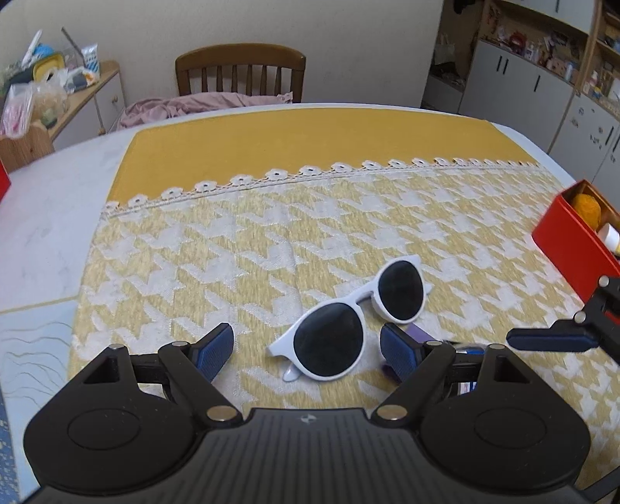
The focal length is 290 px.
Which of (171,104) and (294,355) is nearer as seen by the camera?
(294,355)

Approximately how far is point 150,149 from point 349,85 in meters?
1.01

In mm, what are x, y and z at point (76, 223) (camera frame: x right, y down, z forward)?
(-235, -35, 225)

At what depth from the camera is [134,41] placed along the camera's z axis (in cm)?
63.2

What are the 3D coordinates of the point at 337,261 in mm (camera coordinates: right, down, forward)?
(22, 2, 216)

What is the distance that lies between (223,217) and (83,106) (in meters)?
0.58

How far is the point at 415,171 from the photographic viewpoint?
31.0 cm

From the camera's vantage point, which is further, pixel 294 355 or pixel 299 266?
pixel 299 266

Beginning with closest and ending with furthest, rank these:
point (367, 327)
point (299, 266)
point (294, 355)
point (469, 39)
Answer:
point (294, 355) → point (367, 327) → point (299, 266) → point (469, 39)

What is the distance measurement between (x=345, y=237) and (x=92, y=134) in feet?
2.22

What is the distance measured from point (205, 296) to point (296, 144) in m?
0.22

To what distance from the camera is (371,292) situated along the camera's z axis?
0.18 m

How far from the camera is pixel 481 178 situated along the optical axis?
0.33 meters

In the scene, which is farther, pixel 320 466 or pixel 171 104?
pixel 171 104

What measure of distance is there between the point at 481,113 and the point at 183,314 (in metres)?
2.72

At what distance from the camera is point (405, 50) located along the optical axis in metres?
0.96

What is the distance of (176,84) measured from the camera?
82.3cm

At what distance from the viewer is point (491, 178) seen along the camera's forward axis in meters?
0.33

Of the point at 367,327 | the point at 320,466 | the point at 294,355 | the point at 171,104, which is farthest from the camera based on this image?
the point at 171,104

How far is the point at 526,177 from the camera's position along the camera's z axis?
35.5 centimetres

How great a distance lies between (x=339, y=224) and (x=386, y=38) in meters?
1.14

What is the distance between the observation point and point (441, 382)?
0.245ft

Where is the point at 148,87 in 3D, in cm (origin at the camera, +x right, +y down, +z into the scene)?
(-56.8, -61.1, 78.4)
